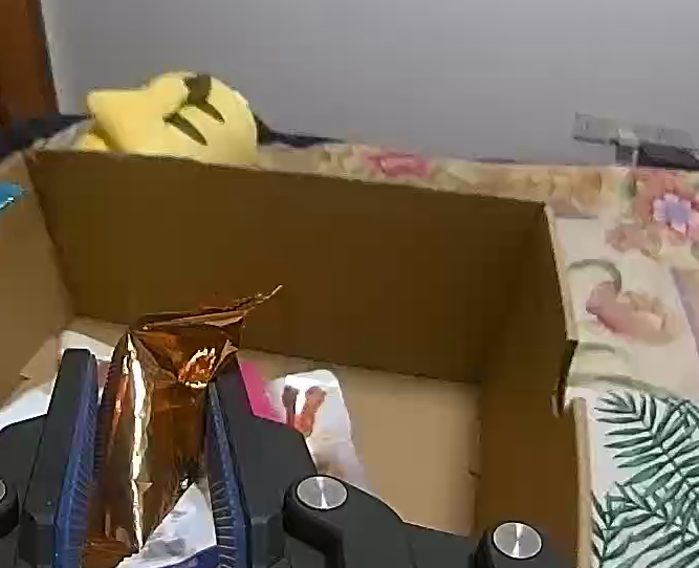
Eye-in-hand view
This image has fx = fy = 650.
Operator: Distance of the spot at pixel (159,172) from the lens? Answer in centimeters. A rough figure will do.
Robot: 35 centimeters
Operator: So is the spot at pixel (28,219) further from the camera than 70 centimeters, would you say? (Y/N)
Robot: N
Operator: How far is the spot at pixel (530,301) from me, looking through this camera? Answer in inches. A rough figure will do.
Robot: 12 inches
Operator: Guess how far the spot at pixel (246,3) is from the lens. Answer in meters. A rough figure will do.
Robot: 1.86 meters
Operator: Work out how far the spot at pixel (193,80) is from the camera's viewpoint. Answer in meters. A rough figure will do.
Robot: 1.02 meters
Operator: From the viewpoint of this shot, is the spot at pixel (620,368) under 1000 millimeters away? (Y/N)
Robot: Y
